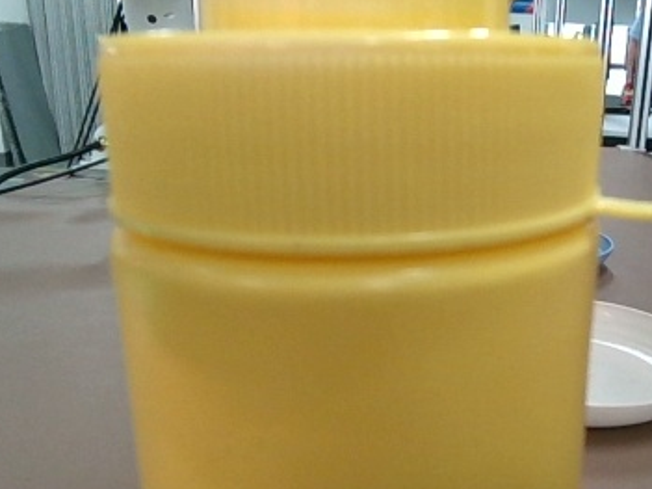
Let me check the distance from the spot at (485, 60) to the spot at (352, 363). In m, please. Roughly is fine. About 0.03 metres.
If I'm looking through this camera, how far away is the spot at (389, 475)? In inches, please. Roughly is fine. About 3 inches.
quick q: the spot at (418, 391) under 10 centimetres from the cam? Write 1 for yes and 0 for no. 1
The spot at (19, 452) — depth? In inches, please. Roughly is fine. About 17 inches.
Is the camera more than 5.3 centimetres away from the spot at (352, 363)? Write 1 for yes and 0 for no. 1
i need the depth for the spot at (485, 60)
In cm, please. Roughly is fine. About 7 centimetres.
